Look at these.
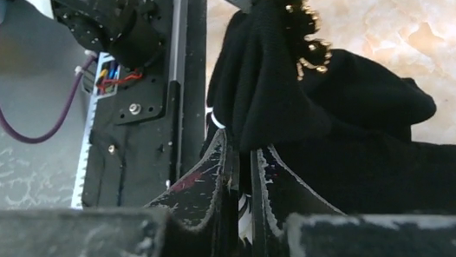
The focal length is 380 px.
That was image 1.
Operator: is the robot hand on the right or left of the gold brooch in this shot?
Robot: left
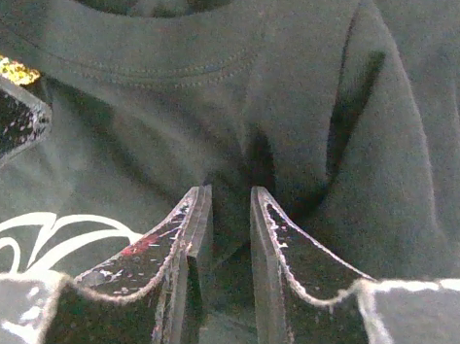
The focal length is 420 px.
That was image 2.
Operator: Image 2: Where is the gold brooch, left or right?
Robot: left
